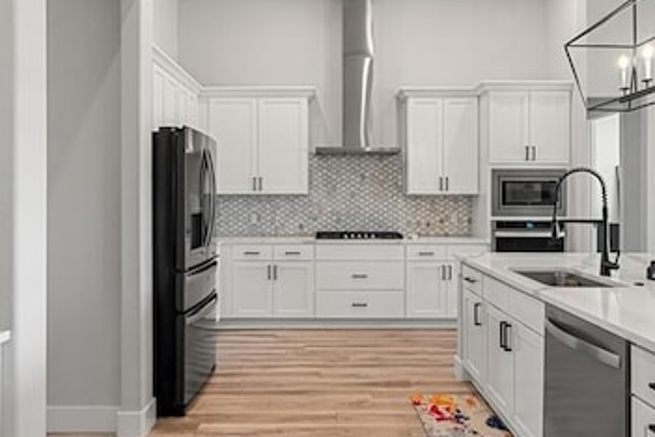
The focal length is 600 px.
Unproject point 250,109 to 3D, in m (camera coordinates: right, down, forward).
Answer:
(-0.76, -1.10, 5.98)

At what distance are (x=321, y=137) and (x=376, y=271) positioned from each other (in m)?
1.57

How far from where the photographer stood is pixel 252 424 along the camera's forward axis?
3372mm

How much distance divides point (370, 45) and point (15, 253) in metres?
4.90

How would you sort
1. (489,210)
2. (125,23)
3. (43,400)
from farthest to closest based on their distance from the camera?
1. (489,210)
2. (125,23)
3. (43,400)

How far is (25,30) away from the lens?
1858 millimetres

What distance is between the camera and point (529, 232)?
5.76 metres

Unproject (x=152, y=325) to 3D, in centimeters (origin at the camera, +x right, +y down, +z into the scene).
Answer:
(-97, 59, 335)

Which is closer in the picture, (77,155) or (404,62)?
(77,155)

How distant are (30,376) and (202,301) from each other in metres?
1.90

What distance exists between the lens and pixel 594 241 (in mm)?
5988

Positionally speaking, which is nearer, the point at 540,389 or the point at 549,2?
the point at 540,389

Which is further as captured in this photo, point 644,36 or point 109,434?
point 644,36

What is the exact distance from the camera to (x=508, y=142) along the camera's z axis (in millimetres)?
5785

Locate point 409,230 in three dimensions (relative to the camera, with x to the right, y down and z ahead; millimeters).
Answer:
(880, 122, 6434)

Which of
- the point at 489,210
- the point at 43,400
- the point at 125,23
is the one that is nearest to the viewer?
the point at 43,400

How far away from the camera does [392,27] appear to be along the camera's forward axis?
6.38m

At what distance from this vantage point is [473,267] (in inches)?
147

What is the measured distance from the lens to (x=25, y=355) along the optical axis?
1.88 m

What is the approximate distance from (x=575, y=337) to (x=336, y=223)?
4357mm

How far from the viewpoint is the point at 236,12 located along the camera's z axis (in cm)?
638

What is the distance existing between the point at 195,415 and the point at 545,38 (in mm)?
5168

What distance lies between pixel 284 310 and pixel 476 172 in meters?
2.36
